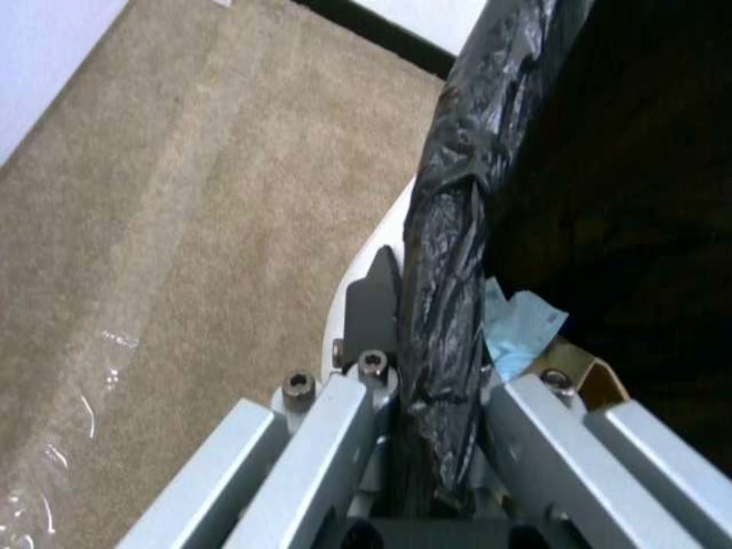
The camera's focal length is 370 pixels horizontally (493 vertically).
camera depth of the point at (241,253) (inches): 20
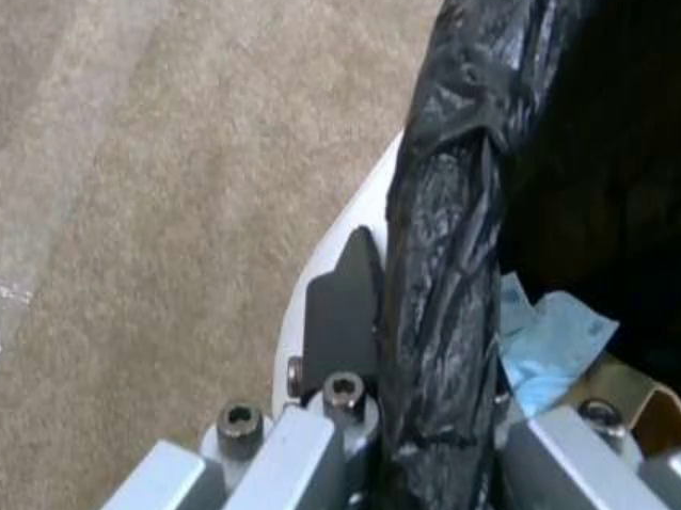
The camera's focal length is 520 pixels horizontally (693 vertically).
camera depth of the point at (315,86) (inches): 24
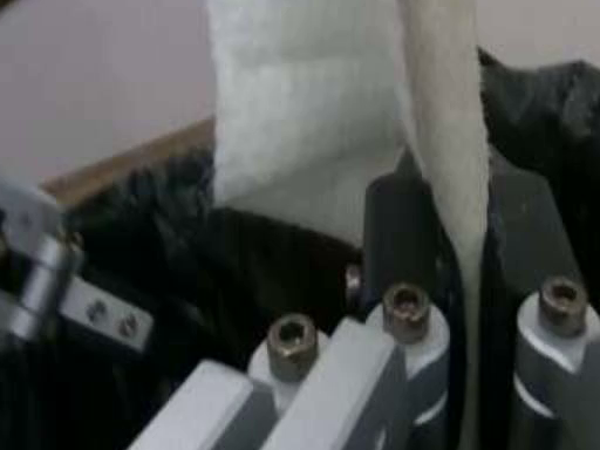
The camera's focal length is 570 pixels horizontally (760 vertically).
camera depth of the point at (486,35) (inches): 41
